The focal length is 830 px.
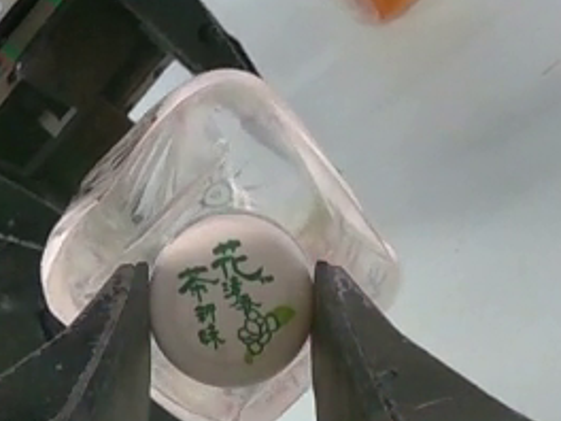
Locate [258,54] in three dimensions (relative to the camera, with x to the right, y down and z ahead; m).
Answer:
(-0.014, -0.098, 0.519)

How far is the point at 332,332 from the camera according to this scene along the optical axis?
0.369ft

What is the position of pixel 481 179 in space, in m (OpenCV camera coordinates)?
(0.106, -0.017, 0.445)

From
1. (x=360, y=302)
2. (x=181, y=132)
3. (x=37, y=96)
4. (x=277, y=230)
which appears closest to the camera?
(x=360, y=302)

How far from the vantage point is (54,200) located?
0.291 meters

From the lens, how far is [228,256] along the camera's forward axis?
0.146 metres

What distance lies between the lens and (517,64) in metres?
0.454

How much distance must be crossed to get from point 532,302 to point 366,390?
349 mm

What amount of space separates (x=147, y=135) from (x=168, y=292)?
0.066 metres

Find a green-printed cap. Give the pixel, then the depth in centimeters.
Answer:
(230,300), 14.6 centimeters

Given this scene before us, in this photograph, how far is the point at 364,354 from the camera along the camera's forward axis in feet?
0.328

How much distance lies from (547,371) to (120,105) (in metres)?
0.241

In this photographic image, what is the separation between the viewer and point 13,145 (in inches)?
11.46

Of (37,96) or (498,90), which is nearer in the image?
(37,96)

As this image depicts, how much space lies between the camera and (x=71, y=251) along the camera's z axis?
0.650 ft

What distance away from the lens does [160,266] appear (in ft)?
0.481

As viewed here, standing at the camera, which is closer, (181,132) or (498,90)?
(181,132)

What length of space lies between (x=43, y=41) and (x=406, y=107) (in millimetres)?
257
